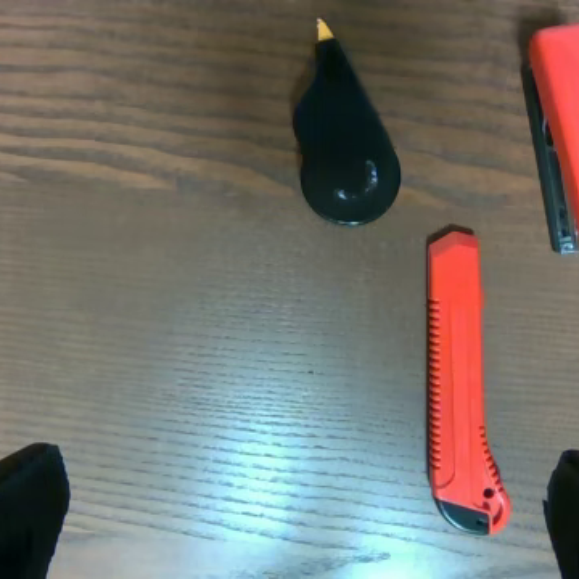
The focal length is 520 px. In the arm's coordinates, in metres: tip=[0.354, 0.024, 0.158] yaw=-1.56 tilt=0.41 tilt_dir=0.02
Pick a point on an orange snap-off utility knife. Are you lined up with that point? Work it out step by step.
Orange snap-off utility knife: pixel (470, 492)
Going straight down, the gripper lands at: (303, 340)
Gap right in the picture ≈ 0.082 m
Gap up in the picture ≈ -0.072 m
Picture right, in the arm's axes = (cos(yaw), sin(yaw)) = (cos(-1.56), sin(-1.56)) = (0.011, -1.000)
Picture up, in the arm's axes = (-sin(yaw), cos(yaw)) = (1.000, 0.011)
Move = gap right × picture right + gap up × picture up = 0.082 × (0.011, -1.000) + (-0.072) × (1.000, 0.011) = (-0.071, -0.083) m
Target = tip + move = (0.354, 0.024) + (-0.071, -0.083) = (0.283, -0.059) m
Length of the move = √((-0.071)² + (-0.083)²) = 0.109 m
Lined up (within 0.02 m)? 0.109 ≥ 0.02, so no
